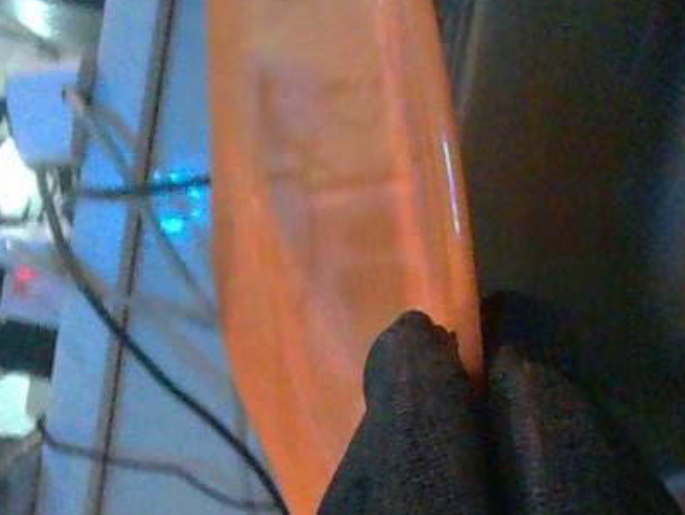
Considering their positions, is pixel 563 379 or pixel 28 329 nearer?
pixel 563 379

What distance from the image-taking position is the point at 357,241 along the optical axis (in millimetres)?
172

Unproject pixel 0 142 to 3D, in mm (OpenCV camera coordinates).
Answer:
(-243, -81, 526)

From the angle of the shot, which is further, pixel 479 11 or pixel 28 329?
pixel 28 329

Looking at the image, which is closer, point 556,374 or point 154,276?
point 556,374

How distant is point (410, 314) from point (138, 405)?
45.8cm

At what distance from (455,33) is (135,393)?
335 mm

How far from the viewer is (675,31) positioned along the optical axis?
434 mm

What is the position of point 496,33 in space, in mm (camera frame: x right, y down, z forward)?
(96, -140, 438)

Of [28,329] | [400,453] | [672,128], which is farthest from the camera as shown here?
[28,329]

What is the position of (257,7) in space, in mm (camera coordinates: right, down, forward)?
(-23, -69, 201)

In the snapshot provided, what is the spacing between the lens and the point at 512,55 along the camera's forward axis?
43.8 centimetres

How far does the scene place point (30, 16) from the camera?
2.066 feet

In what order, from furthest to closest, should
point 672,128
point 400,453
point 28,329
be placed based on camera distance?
point 28,329
point 672,128
point 400,453

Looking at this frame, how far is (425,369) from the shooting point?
76mm

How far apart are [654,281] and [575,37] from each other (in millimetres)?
162

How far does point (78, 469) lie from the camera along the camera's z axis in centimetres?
50.8

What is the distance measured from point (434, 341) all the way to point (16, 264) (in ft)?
1.691

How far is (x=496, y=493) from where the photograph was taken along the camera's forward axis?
0.065m

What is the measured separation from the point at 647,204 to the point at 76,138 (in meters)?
0.376

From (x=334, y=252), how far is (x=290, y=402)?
2.30 inches

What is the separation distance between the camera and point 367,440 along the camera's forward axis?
6.9cm

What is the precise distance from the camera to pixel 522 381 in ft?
0.233
